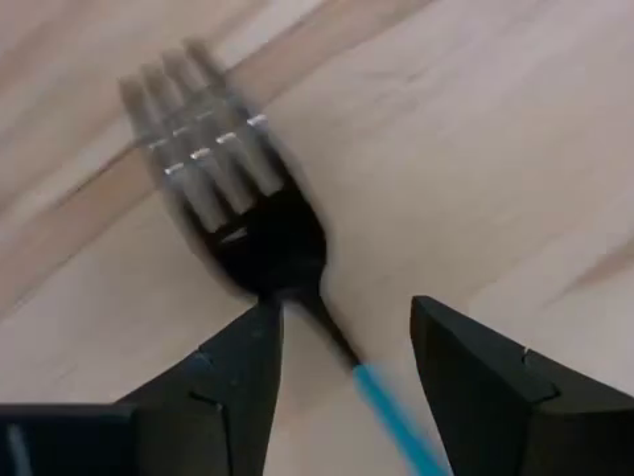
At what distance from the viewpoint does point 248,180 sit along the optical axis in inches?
3.91

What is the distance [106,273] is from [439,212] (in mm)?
90

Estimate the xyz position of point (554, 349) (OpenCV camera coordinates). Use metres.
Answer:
(0.072, 0.034, 0.129)

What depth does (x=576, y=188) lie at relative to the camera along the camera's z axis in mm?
118

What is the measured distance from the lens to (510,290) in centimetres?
12.3

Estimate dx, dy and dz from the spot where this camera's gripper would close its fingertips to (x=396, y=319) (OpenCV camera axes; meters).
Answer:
(0.014, 0.003, 0.013)

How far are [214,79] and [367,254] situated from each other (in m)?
0.059

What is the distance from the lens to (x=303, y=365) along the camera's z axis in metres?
0.123

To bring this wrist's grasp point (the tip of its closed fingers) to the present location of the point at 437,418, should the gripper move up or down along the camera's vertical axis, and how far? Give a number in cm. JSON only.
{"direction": "down", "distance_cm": 1.8}

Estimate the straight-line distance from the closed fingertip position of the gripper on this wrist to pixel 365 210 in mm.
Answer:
28

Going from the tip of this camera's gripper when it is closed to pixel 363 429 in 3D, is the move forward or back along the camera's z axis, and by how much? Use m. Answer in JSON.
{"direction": "forward", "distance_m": 0.020}

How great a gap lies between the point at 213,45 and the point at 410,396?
0.110m

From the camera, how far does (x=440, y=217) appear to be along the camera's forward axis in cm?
11.7

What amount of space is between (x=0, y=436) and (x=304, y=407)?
10.1 cm

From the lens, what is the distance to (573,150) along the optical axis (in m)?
0.116

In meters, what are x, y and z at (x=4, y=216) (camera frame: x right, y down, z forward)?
(-0.079, -0.006, 0.106)

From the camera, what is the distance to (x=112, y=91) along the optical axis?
0.336ft

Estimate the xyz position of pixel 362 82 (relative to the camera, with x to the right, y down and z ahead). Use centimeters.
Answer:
(1.1, -3.9, 10.7)

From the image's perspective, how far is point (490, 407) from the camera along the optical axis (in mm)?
69

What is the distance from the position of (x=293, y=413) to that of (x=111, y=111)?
3.77 inches

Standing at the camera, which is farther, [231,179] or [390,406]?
[390,406]

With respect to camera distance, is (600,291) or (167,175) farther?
(600,291)

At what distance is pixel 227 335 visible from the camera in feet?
0.259

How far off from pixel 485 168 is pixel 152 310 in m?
0.097
